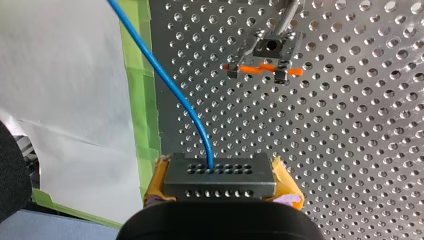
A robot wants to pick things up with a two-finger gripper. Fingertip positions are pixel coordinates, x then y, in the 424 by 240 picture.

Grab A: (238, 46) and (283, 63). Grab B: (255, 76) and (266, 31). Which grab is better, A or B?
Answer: B

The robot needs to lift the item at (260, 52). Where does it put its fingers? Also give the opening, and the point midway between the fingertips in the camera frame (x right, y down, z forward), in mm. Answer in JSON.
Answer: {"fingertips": [[268, 77], [273, 24]], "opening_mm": 31, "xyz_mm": [33, -43, 172]}

